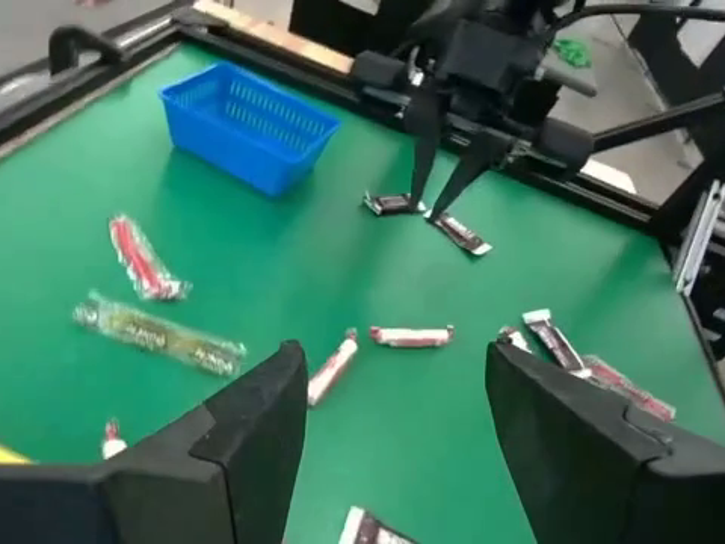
For my depth test, please say which of the surface at 271,194 and the surface at 680,44 is the farther object. Answer in a sentence. The surface at 680,44 lies farther out.
The surface at 218,53 closer than 100 centimetres to the lens? yes
From where the camera is, is the surface at 721,231 the more distant one compared to the surface at 89,85? yes
